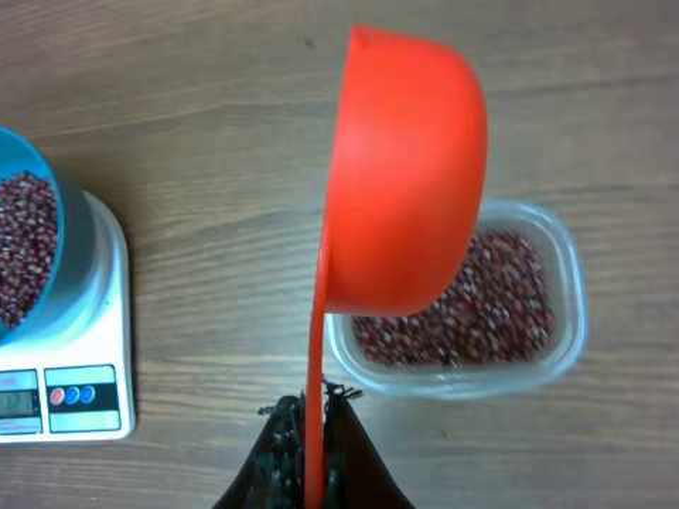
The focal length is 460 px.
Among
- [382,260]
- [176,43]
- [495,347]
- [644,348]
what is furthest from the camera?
[176,43]

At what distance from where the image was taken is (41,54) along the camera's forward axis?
0.438 m

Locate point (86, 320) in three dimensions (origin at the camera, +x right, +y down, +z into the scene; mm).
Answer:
(-205, 53, 364)

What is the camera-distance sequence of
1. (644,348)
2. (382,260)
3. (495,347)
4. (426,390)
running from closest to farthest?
(382,260) < (426,390) < (495,347) < (644,348)

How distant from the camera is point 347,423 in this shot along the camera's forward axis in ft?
0.259

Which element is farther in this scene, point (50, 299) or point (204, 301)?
point (204, 301)

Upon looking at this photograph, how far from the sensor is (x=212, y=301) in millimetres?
384

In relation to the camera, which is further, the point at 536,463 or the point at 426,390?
the point at 536,463

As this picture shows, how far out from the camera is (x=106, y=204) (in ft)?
1.340

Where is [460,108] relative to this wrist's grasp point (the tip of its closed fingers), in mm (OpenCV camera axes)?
(29, -66, 3)

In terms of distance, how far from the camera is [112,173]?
1.350 ft

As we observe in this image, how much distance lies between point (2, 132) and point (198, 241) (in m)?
0.160

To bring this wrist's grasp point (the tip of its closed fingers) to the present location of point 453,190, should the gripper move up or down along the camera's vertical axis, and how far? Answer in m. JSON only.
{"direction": "up", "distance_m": 0.048}

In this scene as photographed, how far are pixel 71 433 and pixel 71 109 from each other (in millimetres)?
294

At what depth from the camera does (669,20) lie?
35.8cm

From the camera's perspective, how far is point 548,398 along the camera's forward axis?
340 mm

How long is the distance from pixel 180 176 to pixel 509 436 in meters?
0.340

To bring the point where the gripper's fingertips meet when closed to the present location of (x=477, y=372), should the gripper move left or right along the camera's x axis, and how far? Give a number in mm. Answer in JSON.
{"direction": "right", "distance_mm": 89}

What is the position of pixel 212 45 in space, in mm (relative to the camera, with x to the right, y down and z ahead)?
(-115, -190, 412)

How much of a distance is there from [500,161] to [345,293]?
29.9 centimetres

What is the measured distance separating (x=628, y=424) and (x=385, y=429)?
6.77 inches

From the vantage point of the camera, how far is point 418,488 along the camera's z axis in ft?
1.133

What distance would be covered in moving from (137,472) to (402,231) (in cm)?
38.3

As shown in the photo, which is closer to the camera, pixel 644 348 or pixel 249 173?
pixel 644 348

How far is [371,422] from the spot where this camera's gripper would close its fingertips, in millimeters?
279

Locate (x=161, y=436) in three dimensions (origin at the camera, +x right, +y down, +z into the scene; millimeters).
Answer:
(-148, 152, 377)

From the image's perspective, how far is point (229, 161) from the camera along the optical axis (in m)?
0.396
